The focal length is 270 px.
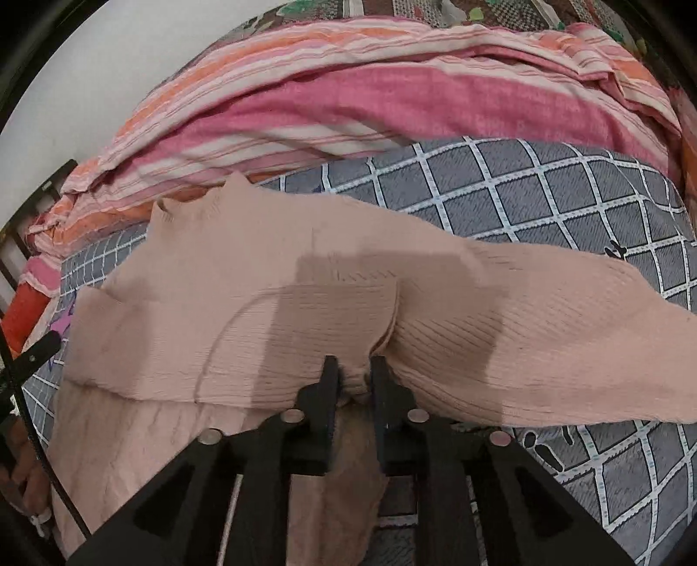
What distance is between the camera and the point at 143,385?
0.442 feet

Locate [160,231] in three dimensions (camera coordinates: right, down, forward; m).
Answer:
(-0.218, -0.073, 0.239)

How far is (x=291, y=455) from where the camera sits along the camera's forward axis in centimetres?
6.5

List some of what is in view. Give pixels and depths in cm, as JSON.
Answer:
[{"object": "blanket", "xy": [545, 196], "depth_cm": 14.6}]

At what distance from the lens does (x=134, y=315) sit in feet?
0.597

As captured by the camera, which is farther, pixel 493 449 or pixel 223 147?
pixel 223 147

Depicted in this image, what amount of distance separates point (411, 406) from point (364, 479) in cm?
4.0

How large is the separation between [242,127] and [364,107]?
0.122m

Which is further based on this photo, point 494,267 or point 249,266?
point 249,266

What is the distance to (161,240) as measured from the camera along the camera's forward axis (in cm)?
23.9

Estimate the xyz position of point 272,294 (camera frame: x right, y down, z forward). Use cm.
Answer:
(-5.1, -0.2, 16.5)

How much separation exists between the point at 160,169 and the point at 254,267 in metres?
0.228

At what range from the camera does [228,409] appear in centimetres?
12.2

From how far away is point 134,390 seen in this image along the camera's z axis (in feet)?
0.437

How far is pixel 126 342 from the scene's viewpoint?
0.527 feet

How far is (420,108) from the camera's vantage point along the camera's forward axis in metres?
0.178

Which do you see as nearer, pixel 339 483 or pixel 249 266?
pixel 339 483

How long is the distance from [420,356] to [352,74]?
228mm
